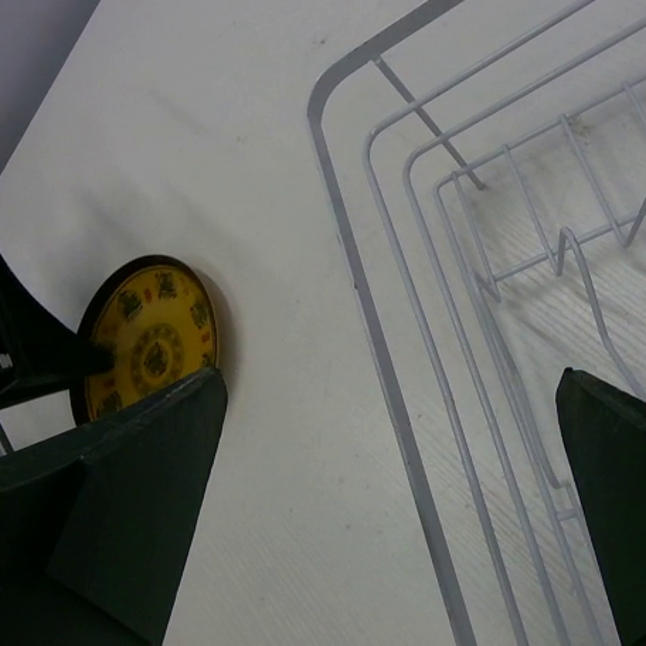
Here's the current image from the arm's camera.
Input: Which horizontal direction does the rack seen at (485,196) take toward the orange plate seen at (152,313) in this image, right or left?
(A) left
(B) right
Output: A
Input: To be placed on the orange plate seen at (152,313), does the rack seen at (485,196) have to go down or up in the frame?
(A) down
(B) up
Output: A
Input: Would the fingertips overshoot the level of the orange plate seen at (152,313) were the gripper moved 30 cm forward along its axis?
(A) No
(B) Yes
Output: B
